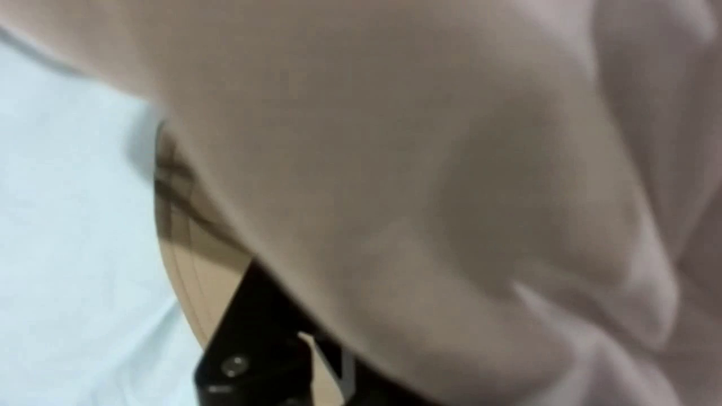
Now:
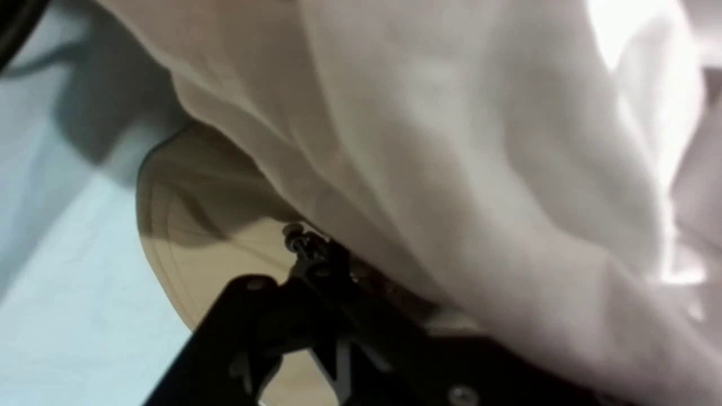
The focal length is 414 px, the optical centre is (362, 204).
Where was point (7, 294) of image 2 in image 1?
out of view
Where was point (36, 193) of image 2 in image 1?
out of view
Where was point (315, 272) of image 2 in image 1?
on the gripper
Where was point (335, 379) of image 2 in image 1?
on the gripper
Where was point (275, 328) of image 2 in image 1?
on the gripper
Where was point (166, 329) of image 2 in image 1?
[80, 260]
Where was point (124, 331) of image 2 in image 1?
[27, 257]
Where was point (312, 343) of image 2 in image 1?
on the gripper
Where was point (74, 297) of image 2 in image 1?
out of view
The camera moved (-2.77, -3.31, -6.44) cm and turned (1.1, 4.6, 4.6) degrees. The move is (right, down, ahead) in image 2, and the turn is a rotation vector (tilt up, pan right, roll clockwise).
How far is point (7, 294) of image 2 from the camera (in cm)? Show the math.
In image 1: out of view, so can't triangulate
Estimated depth ≈ 21.7 cm
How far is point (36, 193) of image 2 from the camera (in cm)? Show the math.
In image 1: out of view, so can't triangulate
Estimated depth ≈ 19.4 cm
